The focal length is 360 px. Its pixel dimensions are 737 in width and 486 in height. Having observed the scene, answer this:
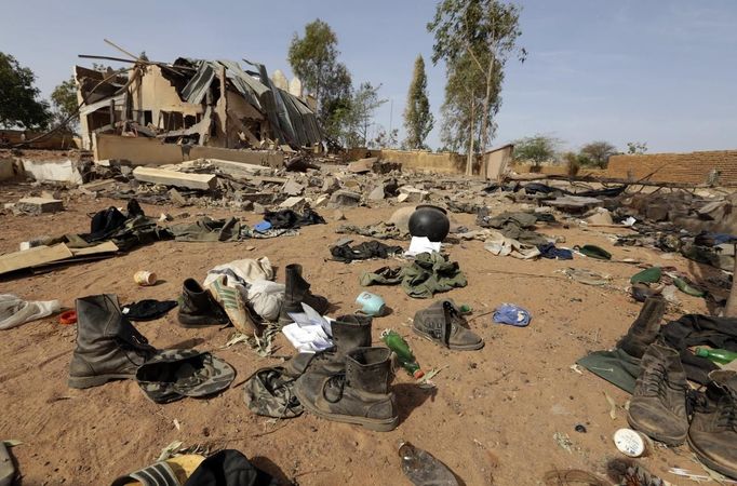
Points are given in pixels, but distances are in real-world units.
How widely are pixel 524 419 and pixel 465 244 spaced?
4132 mm

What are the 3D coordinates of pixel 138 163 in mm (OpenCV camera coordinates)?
(-6629, -2293, 10430)

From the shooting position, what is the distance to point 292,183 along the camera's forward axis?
1024 centimetres

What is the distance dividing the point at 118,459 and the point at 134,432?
0.16m

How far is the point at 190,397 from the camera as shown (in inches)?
84.4

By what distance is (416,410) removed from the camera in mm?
2180

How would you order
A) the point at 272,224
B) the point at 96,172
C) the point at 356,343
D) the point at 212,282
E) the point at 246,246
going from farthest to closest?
the point at 96,172 → the point at 272,224 → the point at 246,246 → the point at 212,282 → the point at 356,343

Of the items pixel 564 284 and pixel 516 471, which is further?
pixel 564 284

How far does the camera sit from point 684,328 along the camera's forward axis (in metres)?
3.14

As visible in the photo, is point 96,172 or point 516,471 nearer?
point 516,471

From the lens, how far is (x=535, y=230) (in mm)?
7629

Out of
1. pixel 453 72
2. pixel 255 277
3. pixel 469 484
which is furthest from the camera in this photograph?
pixel 453 72

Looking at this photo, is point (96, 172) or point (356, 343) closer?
point (356, 343)

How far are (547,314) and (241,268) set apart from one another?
125 inches

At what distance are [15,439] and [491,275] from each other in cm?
437

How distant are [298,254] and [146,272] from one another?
1.88m

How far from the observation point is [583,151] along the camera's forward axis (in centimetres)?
3117

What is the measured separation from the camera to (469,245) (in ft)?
19.9

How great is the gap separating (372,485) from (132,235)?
16.3 ft

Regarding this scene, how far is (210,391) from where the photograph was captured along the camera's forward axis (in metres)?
2.17

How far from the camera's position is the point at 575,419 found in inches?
85.3

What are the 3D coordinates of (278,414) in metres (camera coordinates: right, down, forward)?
(-0.51, 0.96, 2.03)

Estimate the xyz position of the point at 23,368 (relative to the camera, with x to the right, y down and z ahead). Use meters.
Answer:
(-2.25, 0.82, 2.35)
